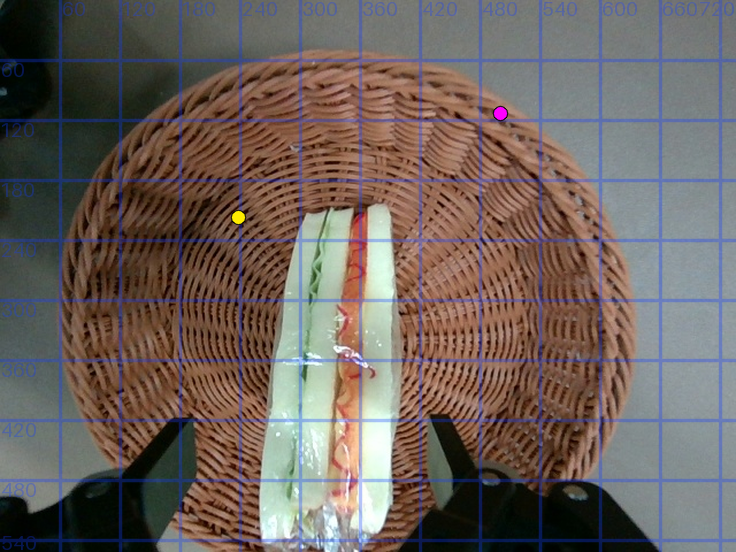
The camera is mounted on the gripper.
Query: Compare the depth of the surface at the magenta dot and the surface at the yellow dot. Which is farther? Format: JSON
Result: {"result": "surface at the yellow dot"}
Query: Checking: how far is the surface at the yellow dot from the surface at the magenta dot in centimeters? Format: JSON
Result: {"result_cm": 14.8}
